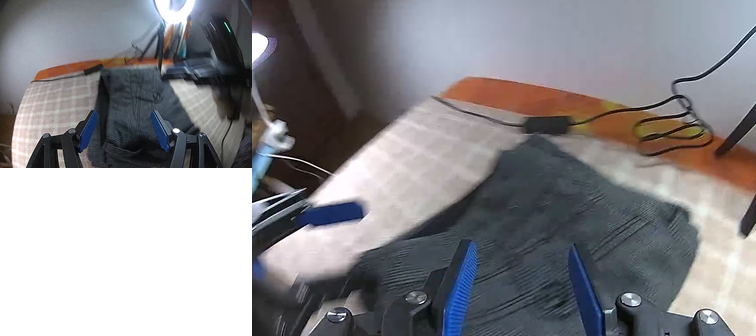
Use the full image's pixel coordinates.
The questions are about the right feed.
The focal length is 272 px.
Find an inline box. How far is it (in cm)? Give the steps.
Position in the image: (547, 123)
Endpoints: (522, 126), (571, 125)
Size in the image = √((571 - 522)² + (126 - 125)²) = 49 px
Real size ≈ 6.9 cm
Distance = focal length × real size / size in the image = 272 × 6.9 / 49 = 38.3 cm
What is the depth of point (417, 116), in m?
0.50
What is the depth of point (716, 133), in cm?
27.7
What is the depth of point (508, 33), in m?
0.38
